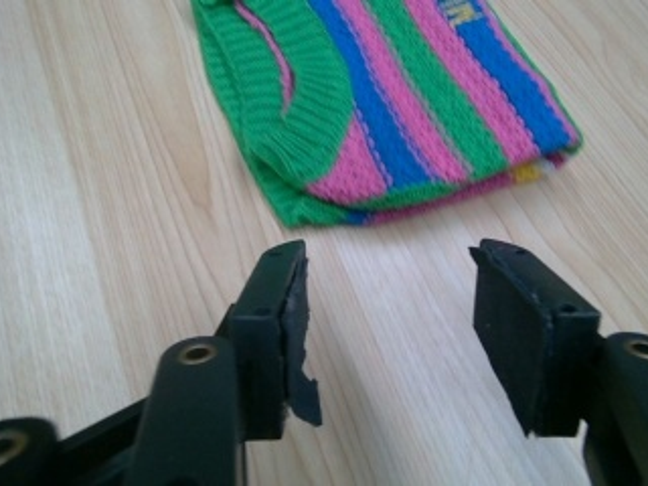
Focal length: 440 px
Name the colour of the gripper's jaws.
Black.

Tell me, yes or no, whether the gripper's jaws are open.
Yes, they're open.

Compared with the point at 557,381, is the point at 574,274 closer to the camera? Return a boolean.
False

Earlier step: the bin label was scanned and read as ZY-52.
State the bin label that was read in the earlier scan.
The bin label was read as ZY-52.

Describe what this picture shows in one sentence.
A folded, striped knitted garment lies on a light wood-grain surface in front of the two open black jaws of a gripper.

